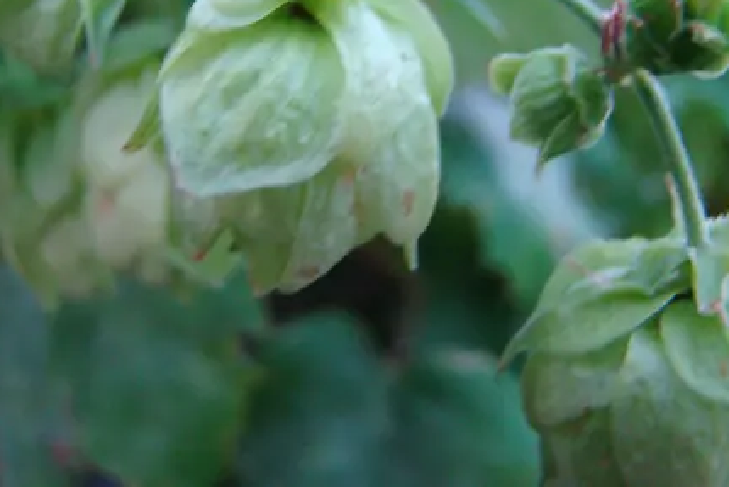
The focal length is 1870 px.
### I want to know how far the green hop cone at column 304, row 109 is from the camera.
16.5 centimeters

### Looking at the picture, what's the actual width of the small unopened bud at column 553, row 99?
1.0 centimeters

